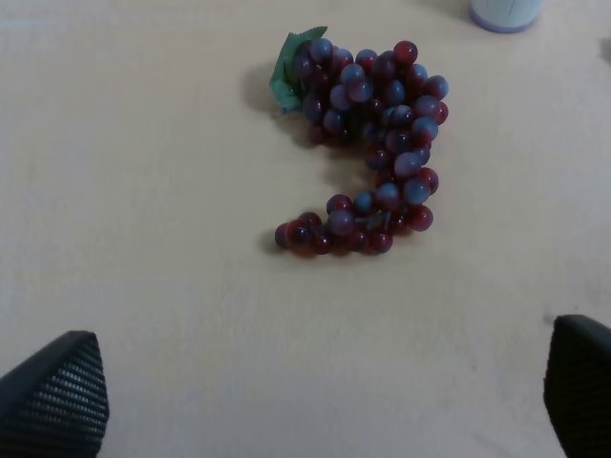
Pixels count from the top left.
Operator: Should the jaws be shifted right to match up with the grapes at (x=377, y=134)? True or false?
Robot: true
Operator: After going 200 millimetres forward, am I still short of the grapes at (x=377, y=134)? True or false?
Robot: true
